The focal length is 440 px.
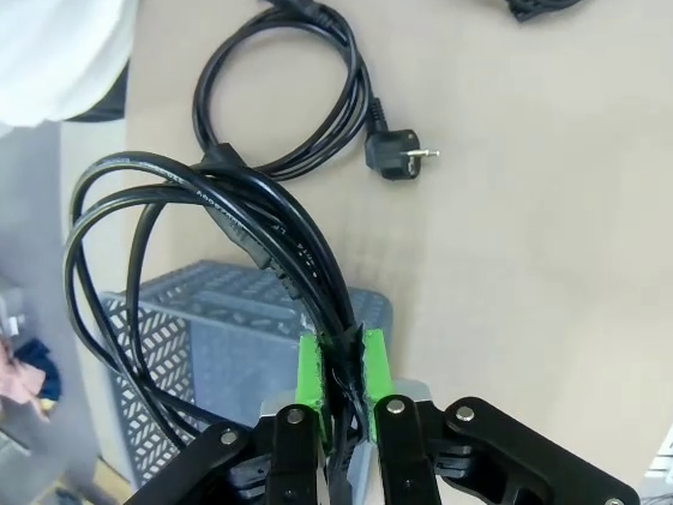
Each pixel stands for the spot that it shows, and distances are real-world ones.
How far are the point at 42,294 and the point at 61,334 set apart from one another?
22.0 cm

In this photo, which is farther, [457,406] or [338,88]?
[338,88]

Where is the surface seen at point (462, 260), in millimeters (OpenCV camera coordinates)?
(101, 7, 341)

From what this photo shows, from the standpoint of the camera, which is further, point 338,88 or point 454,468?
point 338,88

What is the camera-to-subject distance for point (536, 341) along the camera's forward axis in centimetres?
34.0

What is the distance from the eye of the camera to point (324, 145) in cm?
33.0

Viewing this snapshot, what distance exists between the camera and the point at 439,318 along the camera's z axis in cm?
35.9

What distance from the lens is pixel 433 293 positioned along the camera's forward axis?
1.165ft

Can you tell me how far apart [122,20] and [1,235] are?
217.3 centimetres

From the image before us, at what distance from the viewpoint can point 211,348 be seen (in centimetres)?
42.8

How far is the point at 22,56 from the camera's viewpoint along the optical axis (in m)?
0.283

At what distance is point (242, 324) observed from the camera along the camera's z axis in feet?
0.895

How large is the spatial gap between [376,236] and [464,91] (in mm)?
137

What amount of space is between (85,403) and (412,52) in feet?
7.715

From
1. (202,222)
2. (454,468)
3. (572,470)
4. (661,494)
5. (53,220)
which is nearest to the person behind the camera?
(572,470)

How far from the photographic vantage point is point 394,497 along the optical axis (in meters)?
0.075

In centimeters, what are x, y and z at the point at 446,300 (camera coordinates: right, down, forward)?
(9.2, 4.0, 35.3)
